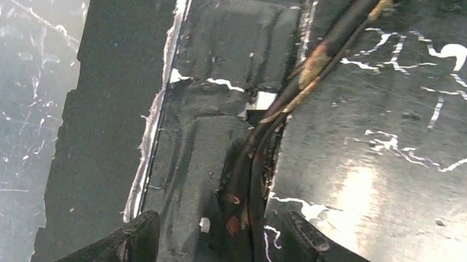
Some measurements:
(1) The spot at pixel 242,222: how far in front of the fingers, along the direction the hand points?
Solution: 2.2 centimetres.
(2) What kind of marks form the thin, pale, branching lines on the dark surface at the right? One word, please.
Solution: Cracks
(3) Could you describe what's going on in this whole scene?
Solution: A close view shows a worn, dark surface with a long, dark, brownish strip running from the top right down toward the bottom. Pale cracks and scuffs mark the dark areas, and a lighter grey patch with a ragged edge sits on the left. Two dark gripper fingertips poke in at the bottom edge.
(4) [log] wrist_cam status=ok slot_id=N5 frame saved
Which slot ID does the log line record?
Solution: The log line records slot ID N5.
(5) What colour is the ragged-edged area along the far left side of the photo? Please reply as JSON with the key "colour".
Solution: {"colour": "grey"}
